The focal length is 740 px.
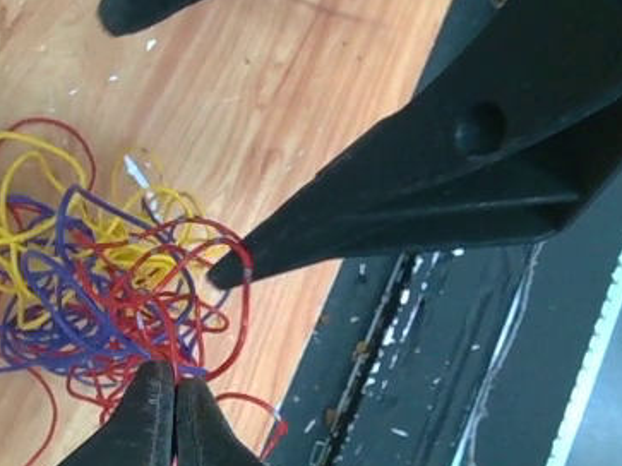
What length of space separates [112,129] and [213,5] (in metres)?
0.085

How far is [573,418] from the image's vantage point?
0.438 meters

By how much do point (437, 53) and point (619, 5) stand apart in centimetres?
35.3

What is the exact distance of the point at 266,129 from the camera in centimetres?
38.8

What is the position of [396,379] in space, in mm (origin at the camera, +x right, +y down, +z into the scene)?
(44, 78, 402)

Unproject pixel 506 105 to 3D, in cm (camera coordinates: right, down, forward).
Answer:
(2.7, -1.8, 11.6)

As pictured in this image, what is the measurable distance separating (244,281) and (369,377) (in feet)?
0.809

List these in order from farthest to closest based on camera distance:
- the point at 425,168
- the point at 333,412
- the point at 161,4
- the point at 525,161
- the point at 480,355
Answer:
the point at 480,355
the point at 333,412
the point at 161,4
the point at 525,161
the point at 425,168

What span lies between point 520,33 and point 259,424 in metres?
0.290

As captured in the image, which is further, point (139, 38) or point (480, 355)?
point (480, 355)

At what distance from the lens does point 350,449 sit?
38.6 cm

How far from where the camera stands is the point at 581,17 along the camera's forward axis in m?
0.101

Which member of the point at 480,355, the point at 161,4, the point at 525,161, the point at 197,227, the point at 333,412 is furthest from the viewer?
the point at 480,355

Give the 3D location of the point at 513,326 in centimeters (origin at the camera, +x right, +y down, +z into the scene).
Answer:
(10.8, 5.2, 42.9)

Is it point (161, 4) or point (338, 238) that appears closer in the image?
point (338, 238)

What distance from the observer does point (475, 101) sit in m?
0.119

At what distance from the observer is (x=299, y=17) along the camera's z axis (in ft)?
1.324

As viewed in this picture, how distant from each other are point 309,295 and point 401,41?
15.0cm

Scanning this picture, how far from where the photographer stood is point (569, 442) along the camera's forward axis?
43.5 cm

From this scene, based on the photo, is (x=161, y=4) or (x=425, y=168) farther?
(x=161, y=4)

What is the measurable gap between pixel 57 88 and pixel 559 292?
0.969 feet

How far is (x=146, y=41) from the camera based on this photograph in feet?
1.205

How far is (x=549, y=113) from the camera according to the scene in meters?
0.110
